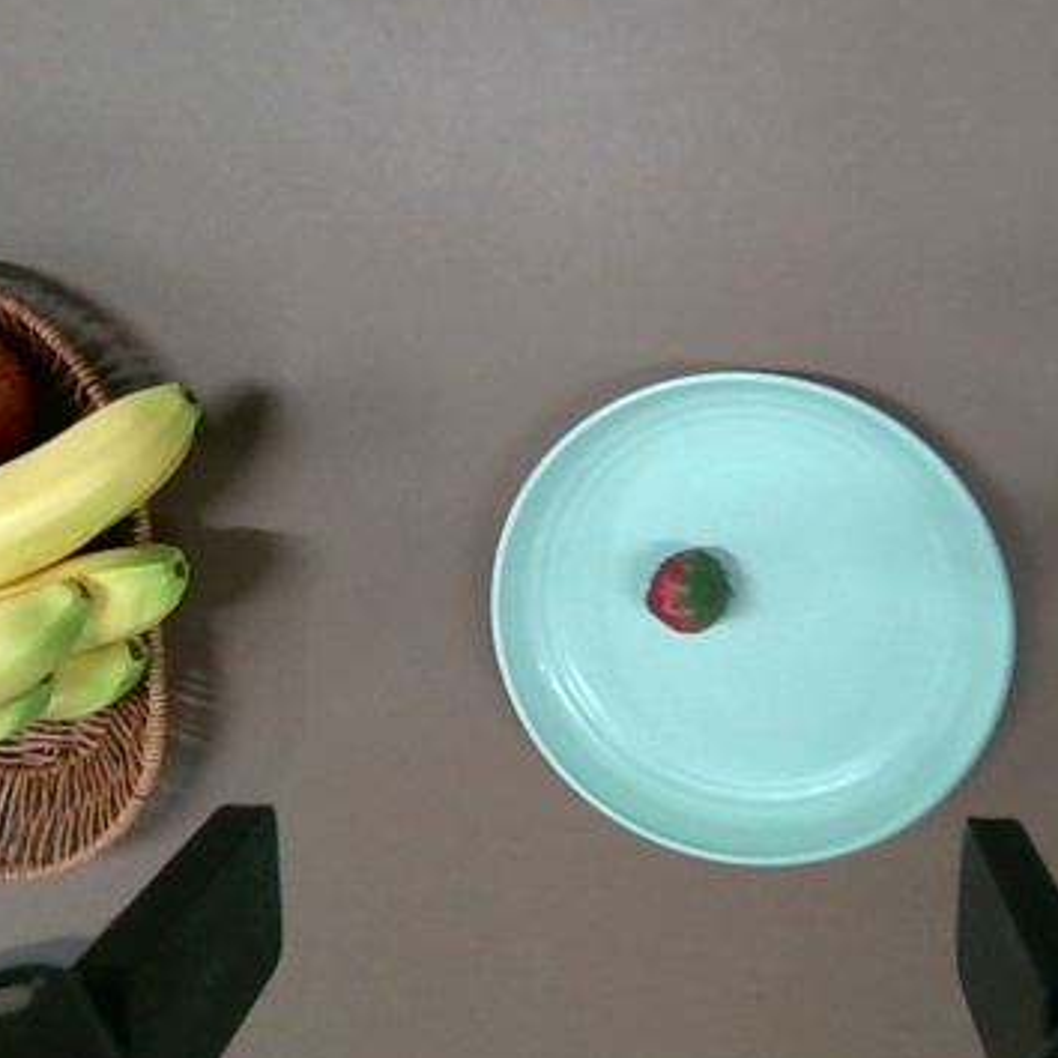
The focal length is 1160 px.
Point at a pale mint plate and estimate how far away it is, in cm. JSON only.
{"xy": [793, 730], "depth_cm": 46.5}
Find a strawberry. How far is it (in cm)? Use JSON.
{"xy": [688, 596], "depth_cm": 43.1}
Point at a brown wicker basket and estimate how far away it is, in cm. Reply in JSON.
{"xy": [31, 805], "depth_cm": 53.2}
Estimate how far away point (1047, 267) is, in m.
0.416
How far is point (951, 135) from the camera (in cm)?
41.1
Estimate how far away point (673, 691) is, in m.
0.472
